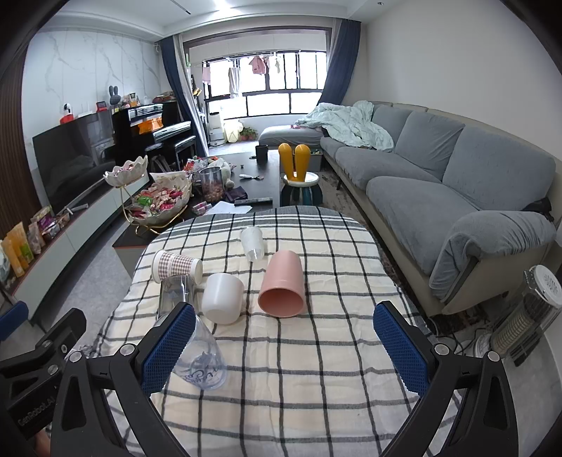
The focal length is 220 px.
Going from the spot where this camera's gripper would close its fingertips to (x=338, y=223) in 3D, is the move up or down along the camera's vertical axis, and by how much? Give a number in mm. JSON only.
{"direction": "up", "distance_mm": 86}

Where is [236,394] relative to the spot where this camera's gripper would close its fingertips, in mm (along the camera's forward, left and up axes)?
(110, 67, -174)

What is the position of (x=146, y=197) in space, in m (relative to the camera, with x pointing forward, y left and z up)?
(0.743, 0.561, 0.183)

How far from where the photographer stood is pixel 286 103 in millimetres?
4067

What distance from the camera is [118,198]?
157.1 centimetres

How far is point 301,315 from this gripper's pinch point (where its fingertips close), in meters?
0.239

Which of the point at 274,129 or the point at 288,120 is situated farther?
the point at 288,120

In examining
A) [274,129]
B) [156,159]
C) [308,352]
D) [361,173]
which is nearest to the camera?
[308,352]

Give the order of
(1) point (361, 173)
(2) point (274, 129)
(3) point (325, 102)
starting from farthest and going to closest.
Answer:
(3) point (325, 102), (2) point (274, 129), (1) point (361, 173)

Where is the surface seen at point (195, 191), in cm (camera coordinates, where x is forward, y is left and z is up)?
(95.8, 42.4, 24.3)

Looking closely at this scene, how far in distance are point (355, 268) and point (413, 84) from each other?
2398 millimetres

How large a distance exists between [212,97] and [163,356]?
16.653 ft

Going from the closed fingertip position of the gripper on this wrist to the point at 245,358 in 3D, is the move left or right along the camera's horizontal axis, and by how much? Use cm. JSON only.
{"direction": "left", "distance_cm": 5.9}

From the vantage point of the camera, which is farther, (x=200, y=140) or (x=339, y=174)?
(x=200, y=140)

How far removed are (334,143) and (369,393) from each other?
2028mm

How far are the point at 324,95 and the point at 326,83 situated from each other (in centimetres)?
20.3

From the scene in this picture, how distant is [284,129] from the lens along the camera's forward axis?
8.058 ft

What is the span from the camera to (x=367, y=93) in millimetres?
2648

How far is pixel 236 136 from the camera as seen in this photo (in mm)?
4289

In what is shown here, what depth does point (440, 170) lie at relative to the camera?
1.183 m

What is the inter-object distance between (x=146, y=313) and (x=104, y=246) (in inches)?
65.04

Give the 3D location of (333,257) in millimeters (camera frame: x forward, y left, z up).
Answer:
(464, -106, -33)

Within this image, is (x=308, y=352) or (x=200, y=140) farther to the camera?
(x=200, y=140)

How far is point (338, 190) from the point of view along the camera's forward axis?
1.934m

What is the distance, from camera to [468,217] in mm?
436

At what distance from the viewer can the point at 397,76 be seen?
5.778 ft

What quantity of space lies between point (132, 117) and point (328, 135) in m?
2.262
